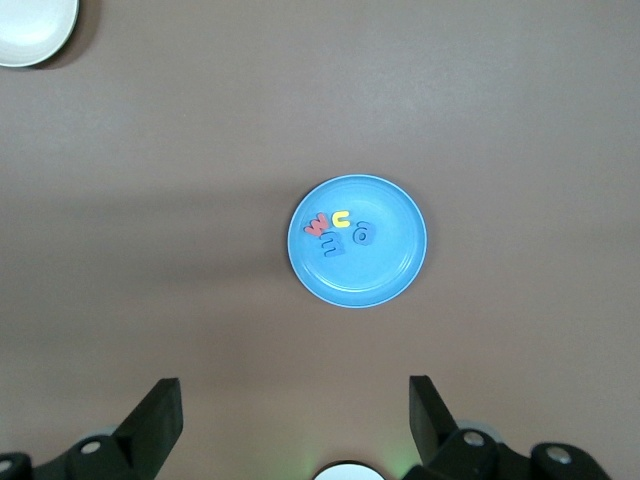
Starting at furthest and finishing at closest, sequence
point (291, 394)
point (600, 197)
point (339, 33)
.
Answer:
1. point (291, 394)
2. point (600, 197)
3. point (339, 33)

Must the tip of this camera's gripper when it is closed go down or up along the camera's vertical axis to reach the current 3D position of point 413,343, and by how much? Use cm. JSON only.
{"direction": "down", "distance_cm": 10.3}

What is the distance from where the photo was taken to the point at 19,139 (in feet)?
1.803

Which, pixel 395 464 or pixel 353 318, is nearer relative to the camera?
pixel 353 318

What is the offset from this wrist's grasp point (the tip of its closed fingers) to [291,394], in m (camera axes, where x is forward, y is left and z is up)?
(0.486, 0.041, -0.198)

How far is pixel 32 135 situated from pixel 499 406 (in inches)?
32.89

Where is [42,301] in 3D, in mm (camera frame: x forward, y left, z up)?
(617, 451, -97)

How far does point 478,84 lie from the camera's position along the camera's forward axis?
0.513m

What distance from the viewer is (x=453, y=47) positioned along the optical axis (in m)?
0.502

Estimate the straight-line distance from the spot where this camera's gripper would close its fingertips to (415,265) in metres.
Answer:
0.422

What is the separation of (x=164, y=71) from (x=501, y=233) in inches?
20.70

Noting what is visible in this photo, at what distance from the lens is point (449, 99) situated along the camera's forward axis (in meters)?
0.519

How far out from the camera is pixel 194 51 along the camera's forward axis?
1.682 ft

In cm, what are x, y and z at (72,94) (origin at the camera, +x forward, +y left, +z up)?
(53.1, 34.7, 20.4)

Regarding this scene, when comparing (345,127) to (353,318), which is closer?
(345,127)

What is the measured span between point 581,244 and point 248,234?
492mm

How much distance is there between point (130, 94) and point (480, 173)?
1.637 feet

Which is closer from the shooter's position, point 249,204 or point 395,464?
point 249,204

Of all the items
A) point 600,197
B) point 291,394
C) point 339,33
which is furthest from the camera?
point 291,394

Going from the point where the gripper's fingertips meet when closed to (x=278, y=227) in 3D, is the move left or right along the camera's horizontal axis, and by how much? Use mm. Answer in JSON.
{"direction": "left", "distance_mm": 54}

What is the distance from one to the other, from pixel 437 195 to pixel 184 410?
1.807 ft

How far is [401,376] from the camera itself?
63.3cm

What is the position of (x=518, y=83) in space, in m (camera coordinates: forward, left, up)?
(0.511, -0.261, 0.211)

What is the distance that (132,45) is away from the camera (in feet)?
1.682

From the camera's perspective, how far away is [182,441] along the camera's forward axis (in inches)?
26.84

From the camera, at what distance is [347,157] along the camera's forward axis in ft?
1.783

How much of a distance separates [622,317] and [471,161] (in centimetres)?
34.9
